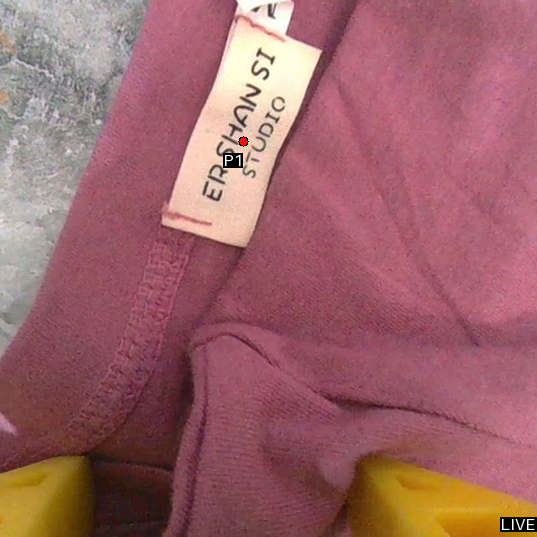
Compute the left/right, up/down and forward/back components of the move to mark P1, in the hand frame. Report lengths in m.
0.004 m right, 0.056 m up, 0.026 m forward
